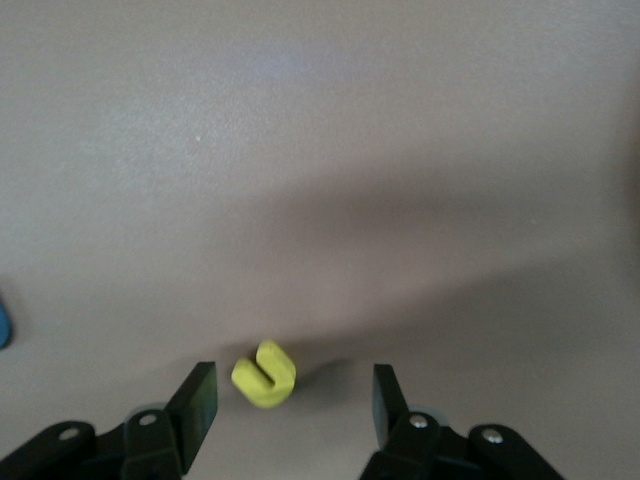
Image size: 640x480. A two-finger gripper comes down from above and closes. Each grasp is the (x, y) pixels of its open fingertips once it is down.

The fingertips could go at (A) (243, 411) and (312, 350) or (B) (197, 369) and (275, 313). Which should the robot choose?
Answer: A

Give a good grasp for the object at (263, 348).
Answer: [[229, 400], [307, 342]]

